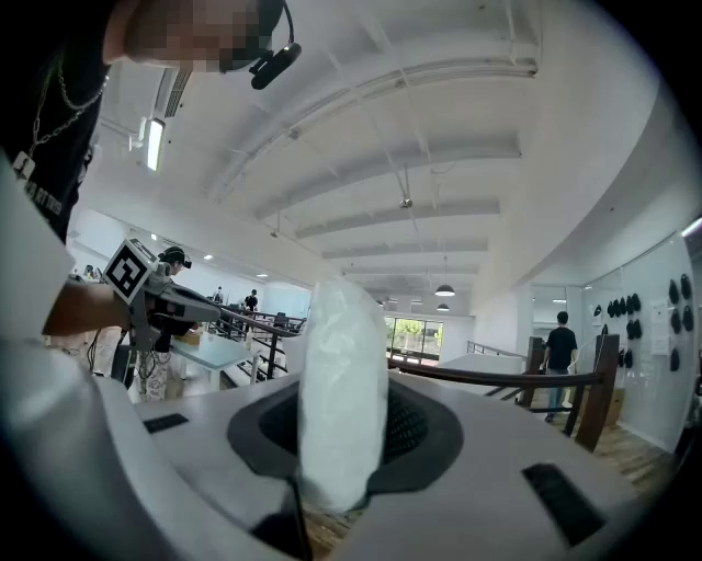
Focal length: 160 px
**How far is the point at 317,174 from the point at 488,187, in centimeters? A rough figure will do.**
Estimated: 299 centimeters.

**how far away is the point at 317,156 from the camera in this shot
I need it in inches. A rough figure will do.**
The depth is 86 inches.

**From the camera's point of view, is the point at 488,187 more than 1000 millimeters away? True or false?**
True.

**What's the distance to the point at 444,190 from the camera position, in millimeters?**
It's roughly 2488 millimeters from the lens.

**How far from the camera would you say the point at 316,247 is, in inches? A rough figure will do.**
The camera is 223 inches from the point at 316,247.

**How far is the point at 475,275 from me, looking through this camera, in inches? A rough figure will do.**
189 inches from the camera.

